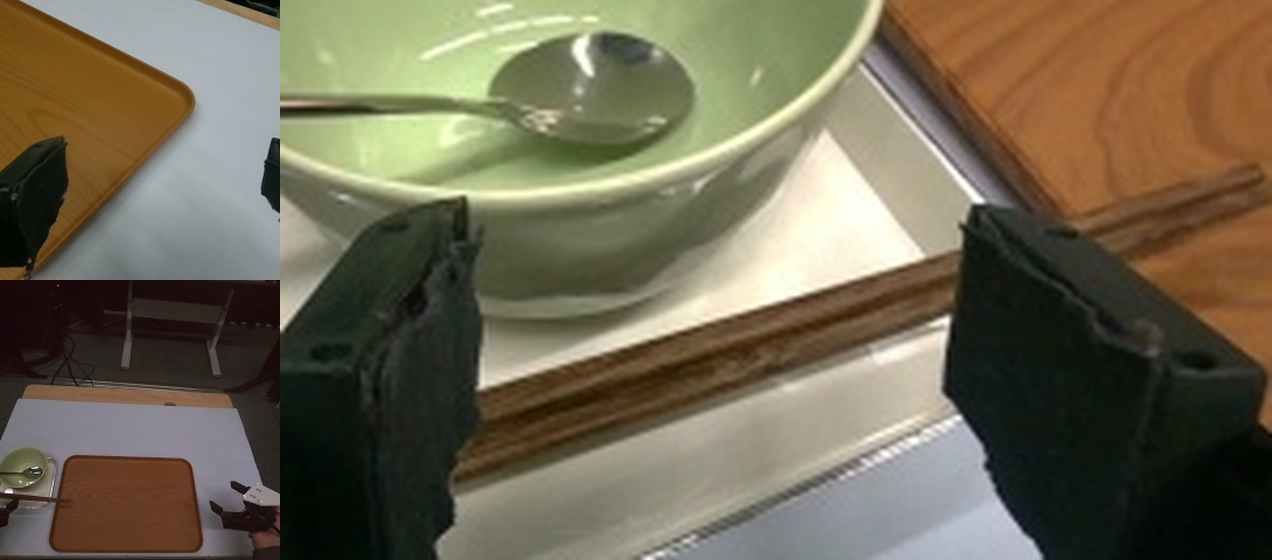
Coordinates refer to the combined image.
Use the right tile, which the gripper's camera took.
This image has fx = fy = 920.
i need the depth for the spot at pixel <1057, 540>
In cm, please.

About 8.9 cm.

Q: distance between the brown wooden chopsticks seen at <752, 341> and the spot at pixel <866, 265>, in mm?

About 48 mm.

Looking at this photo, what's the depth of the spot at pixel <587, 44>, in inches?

About 7.8 in.

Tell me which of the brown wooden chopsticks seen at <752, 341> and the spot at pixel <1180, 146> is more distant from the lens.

The spot at pixel <1180, 146>.

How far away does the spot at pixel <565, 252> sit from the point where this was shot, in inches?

About 5.2 in.

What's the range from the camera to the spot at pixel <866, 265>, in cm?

About 19.9 cm.

